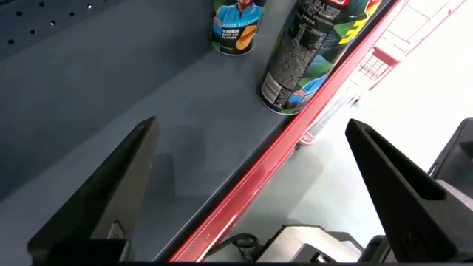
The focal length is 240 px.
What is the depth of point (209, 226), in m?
0.242
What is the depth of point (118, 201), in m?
0.081
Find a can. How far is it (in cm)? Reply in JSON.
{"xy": [324, 23], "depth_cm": 19.3}
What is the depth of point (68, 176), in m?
0.238
